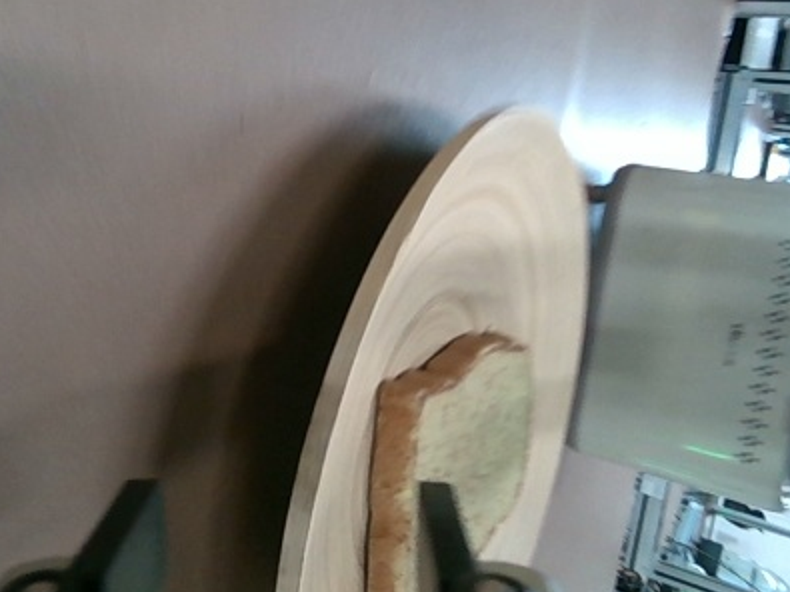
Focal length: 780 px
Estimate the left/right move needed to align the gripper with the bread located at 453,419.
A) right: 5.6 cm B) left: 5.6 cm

A

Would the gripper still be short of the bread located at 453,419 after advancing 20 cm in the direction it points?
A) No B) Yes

A

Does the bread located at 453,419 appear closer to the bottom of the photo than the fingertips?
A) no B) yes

A

